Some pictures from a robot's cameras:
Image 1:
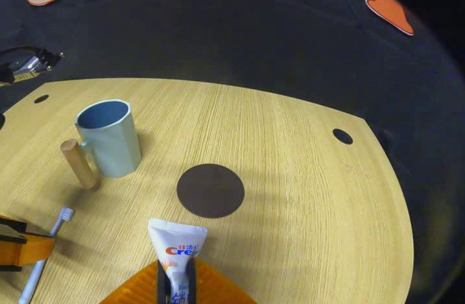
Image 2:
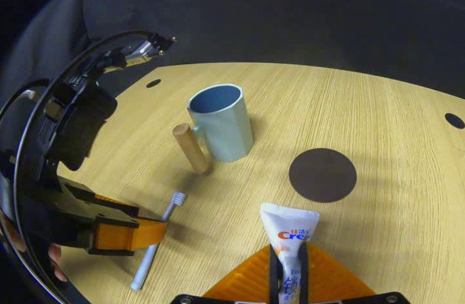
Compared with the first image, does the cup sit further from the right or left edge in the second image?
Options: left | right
left

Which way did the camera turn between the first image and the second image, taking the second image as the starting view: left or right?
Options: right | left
right

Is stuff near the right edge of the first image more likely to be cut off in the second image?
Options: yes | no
yes

